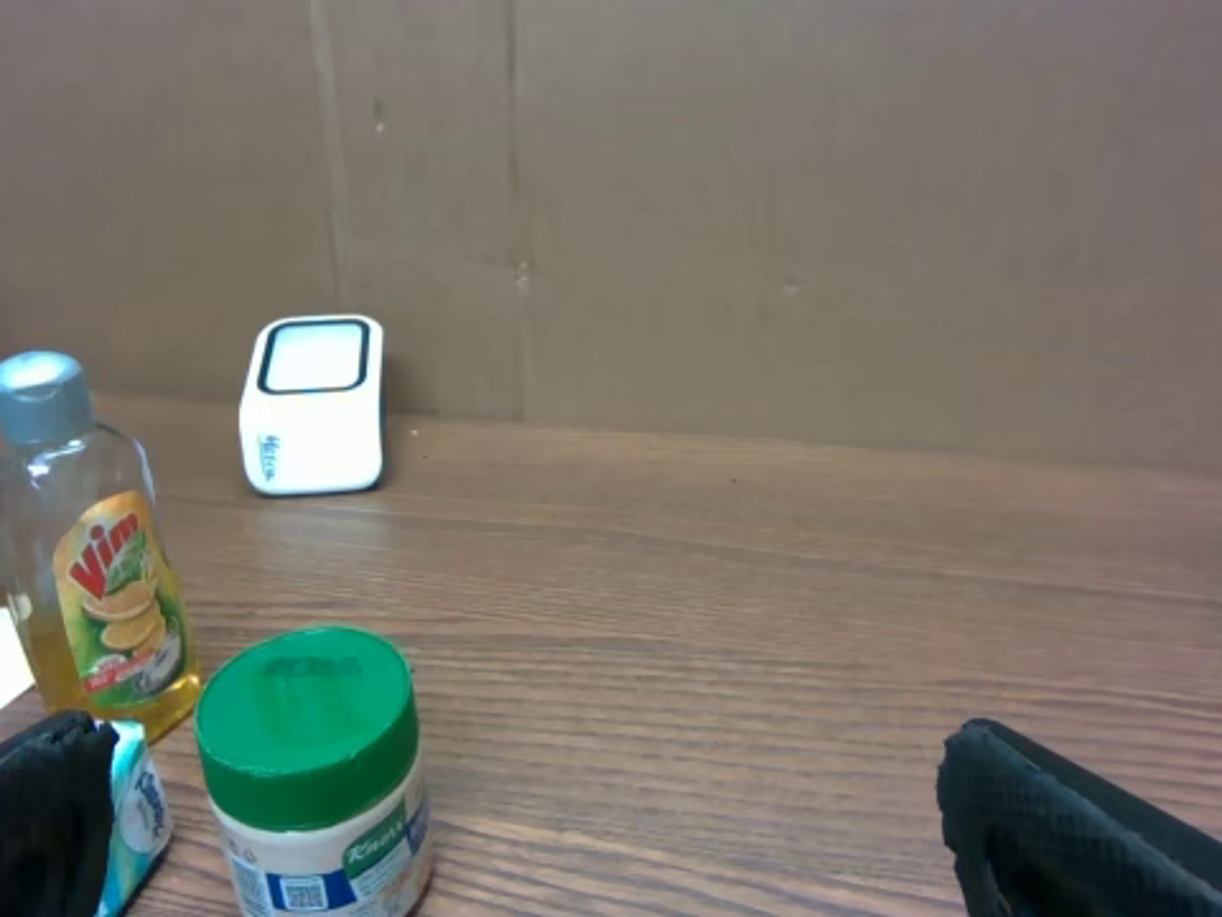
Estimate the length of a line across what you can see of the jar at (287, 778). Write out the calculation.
True span: about 6.0 cm
Edges: (211, 787), (421, 763)
Span in the image = sqrt((421 - 211)^2 + (787 - 763)^2) = 211 px
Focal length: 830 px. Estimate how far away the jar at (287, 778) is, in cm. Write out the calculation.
Depth = focal length * true span / span in the image = 830 * 6.0 / 211 = 23.6 cm
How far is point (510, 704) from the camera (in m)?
0.367
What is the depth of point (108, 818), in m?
0.095
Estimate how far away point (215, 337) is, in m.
0.700
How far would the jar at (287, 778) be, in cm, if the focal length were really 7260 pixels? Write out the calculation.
Depth = focal length * true span / span in the image = 7260 * 6.0 / 211 = 206.4 cm
